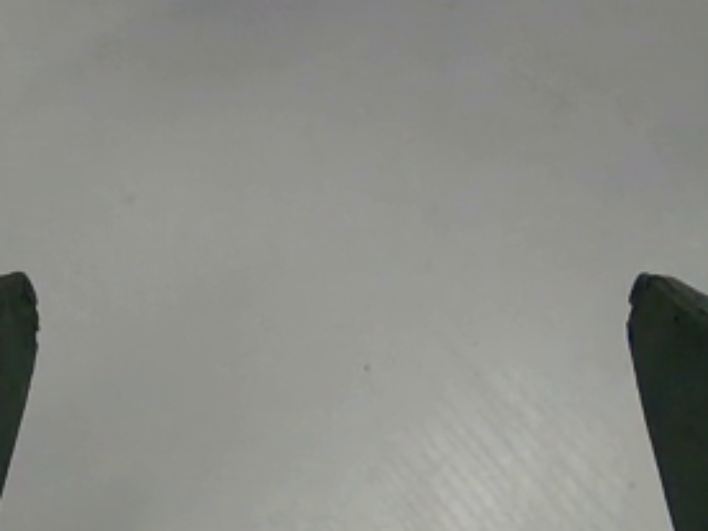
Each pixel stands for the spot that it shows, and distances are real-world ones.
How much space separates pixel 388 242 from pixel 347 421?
0.236ft

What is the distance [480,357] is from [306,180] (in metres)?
0.10

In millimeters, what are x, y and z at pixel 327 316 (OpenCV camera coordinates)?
(-10, 19, 384)

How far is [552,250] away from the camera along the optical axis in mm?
399

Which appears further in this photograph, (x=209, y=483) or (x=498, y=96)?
(x=498, y=96)

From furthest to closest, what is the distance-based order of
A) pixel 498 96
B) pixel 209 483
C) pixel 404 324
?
pixel 498 96 > pixel 404 324 > pixel 209 483

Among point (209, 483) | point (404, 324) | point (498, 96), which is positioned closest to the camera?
point (209, 483)

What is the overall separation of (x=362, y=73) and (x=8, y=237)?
0.16 meters

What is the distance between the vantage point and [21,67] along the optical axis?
1.354ft

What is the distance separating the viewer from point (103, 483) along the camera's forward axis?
0.36 m

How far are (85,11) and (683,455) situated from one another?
360mm

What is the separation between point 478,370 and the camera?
0.38 meters

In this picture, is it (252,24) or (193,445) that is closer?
(193,445)

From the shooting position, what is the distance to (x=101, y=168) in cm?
40.0

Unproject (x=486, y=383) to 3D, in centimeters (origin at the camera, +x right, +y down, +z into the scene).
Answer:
(4.9, 4.3, 37.9)

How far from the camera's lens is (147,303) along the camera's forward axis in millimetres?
381

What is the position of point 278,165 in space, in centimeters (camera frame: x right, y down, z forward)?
(-3.1, -4.1, 40.4)

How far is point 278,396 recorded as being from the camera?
14.66 inches

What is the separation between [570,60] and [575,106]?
0.02 metres

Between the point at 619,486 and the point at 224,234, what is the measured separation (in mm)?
173

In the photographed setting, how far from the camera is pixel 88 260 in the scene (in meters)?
0.39

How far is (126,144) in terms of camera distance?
1.323 ft
